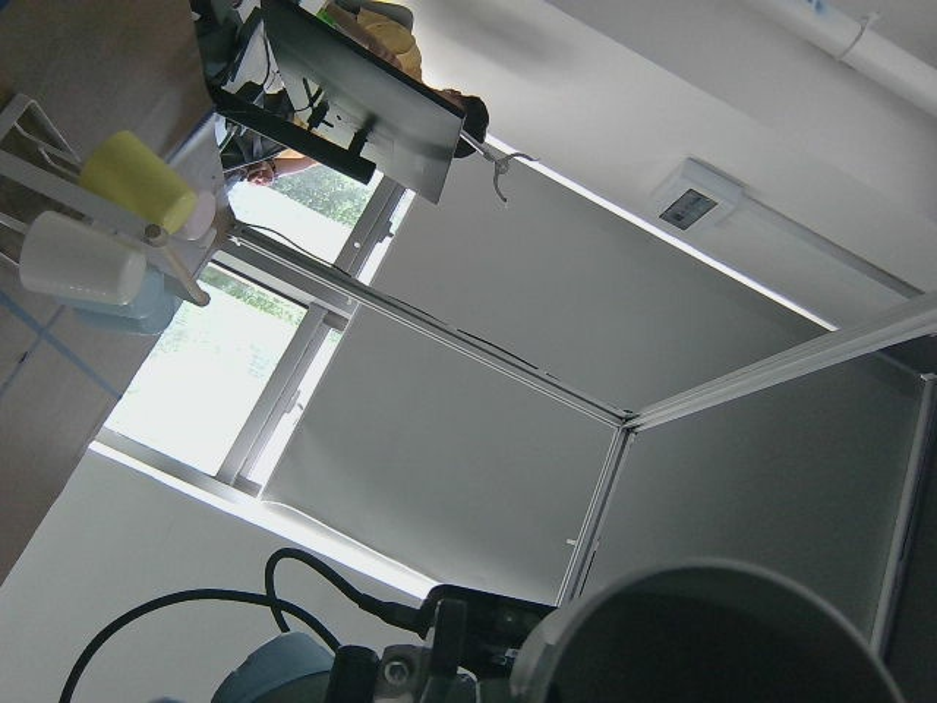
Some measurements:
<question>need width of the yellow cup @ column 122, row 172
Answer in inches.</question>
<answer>Roughly 2.3 in.</answer>
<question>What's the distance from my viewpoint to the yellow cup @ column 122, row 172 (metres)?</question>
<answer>It's about 0.620 m away.</answer>
